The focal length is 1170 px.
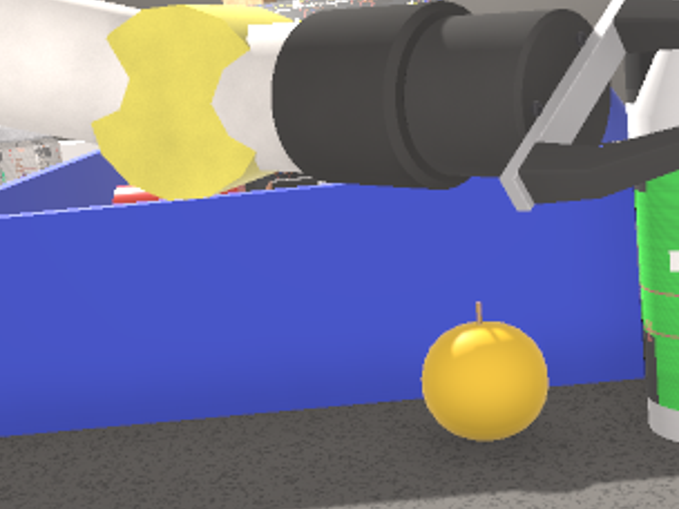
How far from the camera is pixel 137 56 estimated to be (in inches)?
18.67

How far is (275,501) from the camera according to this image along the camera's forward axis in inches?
20.04

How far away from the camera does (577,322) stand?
2.056ft

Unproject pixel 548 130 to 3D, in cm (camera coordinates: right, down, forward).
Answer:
(6.6, -3.9, 37.1)

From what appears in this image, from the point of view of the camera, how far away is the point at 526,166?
36.1 centimetres

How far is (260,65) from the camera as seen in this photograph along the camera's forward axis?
45.1cm

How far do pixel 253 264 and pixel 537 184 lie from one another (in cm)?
28.5

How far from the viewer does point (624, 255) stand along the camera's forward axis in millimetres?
620

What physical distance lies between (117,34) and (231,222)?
6.55 inches

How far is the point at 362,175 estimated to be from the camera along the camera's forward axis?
432mm

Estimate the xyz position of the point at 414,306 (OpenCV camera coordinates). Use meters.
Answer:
(0.040, 0.028, 0.627)

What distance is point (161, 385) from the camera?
0.637m

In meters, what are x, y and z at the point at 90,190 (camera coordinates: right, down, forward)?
(-0.222, -0.057, 1.045)

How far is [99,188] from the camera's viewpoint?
108.0cm

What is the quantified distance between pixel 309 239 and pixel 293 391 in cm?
8.4
